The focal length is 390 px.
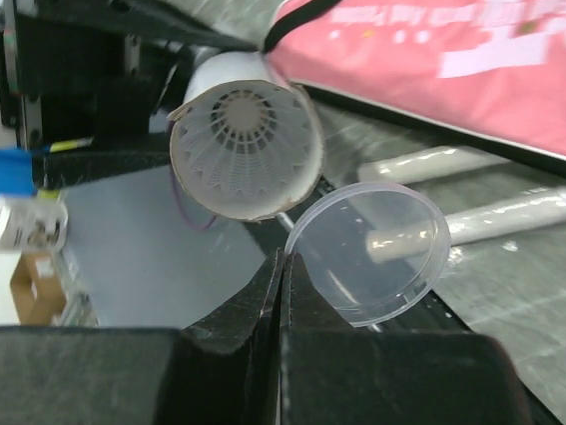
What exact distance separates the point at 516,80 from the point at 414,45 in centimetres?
10.0

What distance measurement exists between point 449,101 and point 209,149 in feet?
0.745

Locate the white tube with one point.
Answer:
[221,71]

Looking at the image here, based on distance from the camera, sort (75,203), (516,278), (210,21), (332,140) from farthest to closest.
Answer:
(75,203)
(210,21)
(332,140)
(516,278)

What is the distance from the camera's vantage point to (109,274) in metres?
0.723

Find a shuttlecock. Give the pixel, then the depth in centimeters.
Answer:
(241, 144), 19.1 centimeters

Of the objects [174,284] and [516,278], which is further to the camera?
[174,284]

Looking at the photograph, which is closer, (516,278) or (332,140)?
(516,278)

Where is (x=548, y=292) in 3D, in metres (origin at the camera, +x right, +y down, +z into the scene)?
(0.203, 0.061, 0.289)

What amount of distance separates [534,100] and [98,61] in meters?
0.297

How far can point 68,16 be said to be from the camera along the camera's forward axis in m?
0.194

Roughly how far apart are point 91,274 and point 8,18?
657mm

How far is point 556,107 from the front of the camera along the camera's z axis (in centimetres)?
26.4

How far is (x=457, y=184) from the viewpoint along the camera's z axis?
338mm

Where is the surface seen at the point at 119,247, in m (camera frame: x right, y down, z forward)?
(-0.289, 0.062, 0.704)

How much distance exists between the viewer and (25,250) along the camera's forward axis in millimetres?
808

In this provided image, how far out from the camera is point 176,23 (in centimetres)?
23.0

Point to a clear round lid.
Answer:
[372, 259]

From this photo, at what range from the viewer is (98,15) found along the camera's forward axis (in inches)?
7.97

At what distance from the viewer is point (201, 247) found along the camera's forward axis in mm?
555
